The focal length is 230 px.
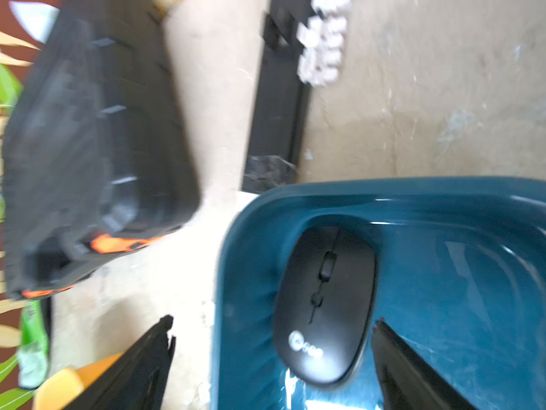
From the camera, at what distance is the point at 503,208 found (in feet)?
0.259

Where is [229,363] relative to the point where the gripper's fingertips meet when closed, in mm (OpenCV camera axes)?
(-24, 36, 39)

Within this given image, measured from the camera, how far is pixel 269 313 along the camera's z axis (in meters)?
0.164

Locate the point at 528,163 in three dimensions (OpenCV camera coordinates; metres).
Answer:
(0.125, -0.019, 0.116)

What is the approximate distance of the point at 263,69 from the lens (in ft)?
0.599

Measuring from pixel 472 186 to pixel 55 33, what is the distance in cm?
39.7

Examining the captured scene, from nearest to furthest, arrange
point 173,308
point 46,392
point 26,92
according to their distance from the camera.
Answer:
1. point 173,308
2. point 46,392
3. point 26,92

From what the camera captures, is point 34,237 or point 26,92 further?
point 26,92

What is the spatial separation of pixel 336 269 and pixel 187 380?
20.8 cm

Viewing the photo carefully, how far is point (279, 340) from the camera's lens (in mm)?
149

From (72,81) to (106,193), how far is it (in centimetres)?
13.5

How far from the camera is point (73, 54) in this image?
0.727ft

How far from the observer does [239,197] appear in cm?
20.8

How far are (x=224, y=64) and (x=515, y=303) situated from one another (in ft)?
0.868

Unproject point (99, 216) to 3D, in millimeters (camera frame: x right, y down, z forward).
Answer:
(-140, 9, 181)

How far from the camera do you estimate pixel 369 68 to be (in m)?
0.156

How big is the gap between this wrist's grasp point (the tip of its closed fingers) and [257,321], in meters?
0.064

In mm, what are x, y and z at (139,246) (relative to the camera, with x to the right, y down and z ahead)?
(-139, 40, 236)

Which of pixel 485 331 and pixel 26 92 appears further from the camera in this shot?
pixel 26 92

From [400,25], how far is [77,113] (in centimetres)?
27.5

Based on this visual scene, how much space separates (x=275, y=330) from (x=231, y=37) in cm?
24.2

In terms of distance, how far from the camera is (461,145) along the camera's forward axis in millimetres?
129

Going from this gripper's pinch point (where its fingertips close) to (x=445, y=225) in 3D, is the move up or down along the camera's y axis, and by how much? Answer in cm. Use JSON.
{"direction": "up", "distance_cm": 4.0}

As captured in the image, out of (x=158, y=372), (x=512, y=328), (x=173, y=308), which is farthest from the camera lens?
(x=173, y=308)

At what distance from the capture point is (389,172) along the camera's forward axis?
0.146 m

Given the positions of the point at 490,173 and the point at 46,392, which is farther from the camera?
the point at 46,392

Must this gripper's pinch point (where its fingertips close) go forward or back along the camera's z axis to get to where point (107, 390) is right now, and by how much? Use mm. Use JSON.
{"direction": "back", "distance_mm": 36}
